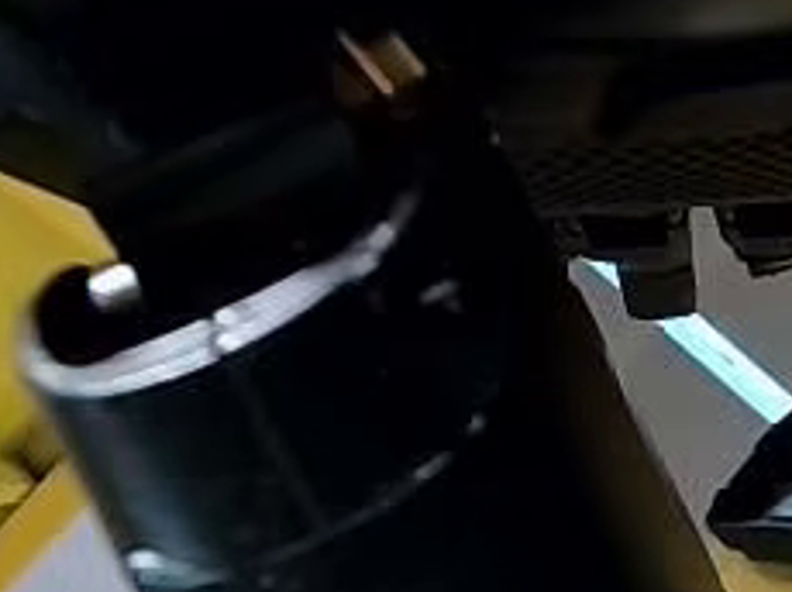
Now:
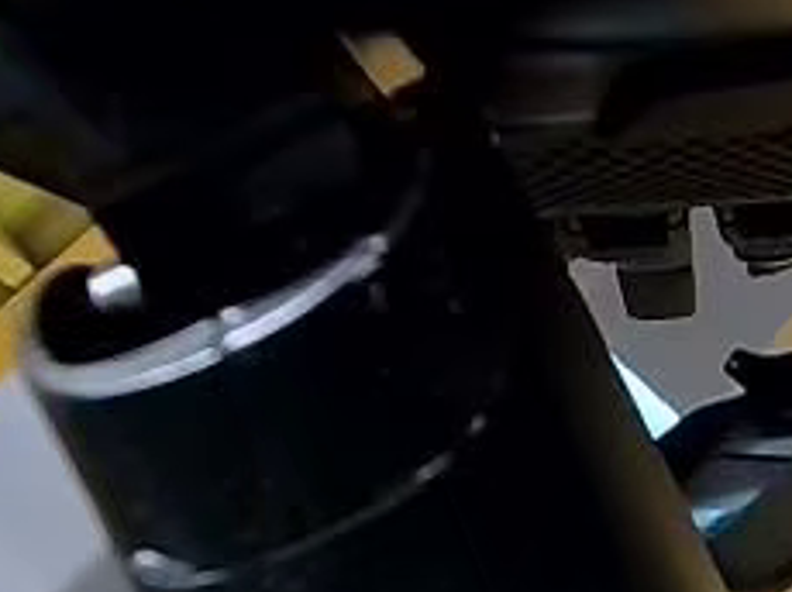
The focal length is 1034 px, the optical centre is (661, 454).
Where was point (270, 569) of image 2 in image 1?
on the gripper
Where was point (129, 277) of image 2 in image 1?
on the gripper
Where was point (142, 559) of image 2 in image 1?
on the gripper
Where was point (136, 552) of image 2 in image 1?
on the gripper
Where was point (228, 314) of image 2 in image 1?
on the gripper
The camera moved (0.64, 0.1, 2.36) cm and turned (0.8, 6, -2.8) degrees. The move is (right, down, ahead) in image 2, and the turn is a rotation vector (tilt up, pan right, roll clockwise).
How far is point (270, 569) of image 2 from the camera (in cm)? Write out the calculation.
Same point in image 1: it moves with the camera, so can't triangulate
Depth by eye ≈ 6.0 cm
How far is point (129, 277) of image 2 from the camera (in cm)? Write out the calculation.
Same point in image 1: it moves with the camera, so can't triangulate
Depth by eye ≈ 6.2 cm
